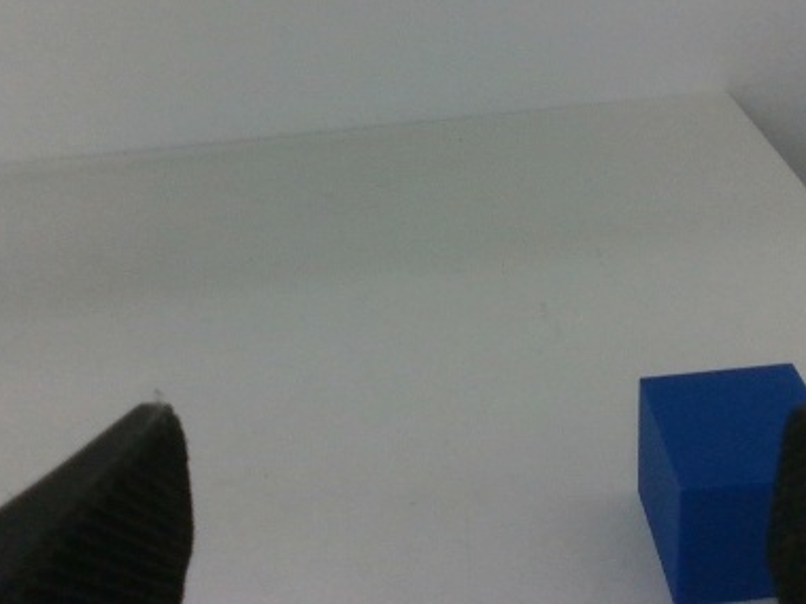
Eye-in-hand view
<question>Estimate the left/right move needed to align the gripper with the blue cube seen at (715, 413).</question>
<answer>right: 0.080m</answer>
<question>How much farther forward along the tool axis is the blue cube seen at (715, 413) than the fingertips?</question>
<answer>0.152m</answer>
